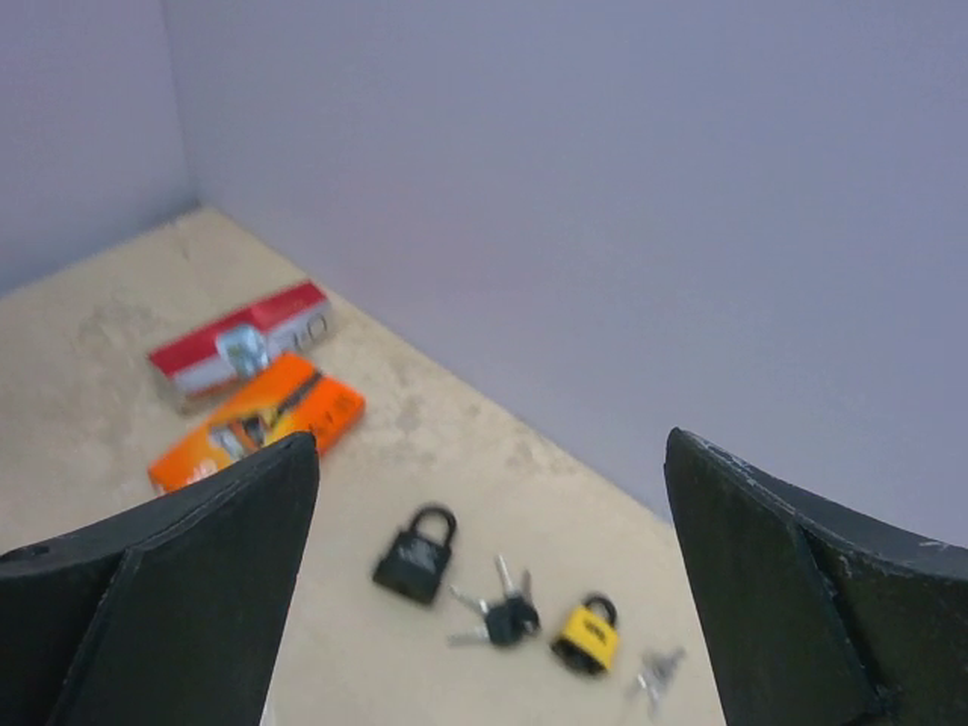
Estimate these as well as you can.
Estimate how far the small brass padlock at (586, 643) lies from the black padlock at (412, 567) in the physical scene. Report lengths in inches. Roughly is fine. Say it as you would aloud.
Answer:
six inches
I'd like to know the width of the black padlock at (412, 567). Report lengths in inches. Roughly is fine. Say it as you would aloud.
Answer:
two inches
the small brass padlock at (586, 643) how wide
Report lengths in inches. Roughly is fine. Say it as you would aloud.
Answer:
two inches
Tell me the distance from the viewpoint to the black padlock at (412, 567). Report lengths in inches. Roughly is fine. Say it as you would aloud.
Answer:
nineteen inches
